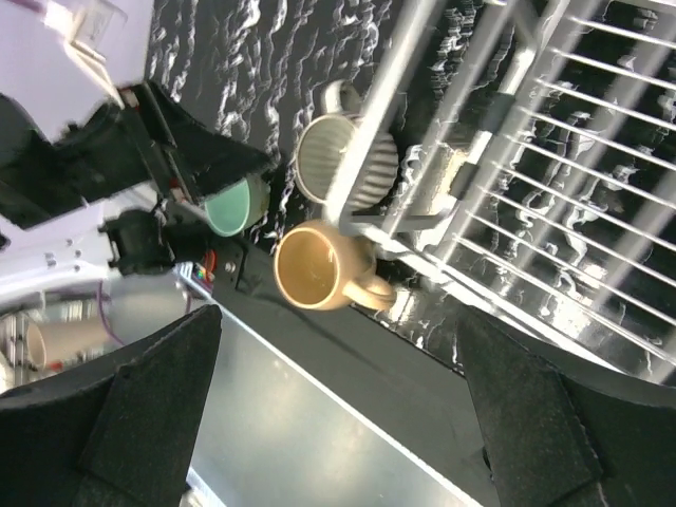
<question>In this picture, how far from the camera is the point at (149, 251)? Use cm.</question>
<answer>53.6 centimetres</answer>
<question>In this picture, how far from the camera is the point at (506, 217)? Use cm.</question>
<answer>39.4 centimetres</answer>
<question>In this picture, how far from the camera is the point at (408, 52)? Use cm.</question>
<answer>18.0 centimetres</answer>
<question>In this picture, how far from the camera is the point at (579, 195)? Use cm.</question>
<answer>35.7 centimetres</answer>
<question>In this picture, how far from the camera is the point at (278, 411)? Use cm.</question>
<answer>60.2 centimetres</answer>
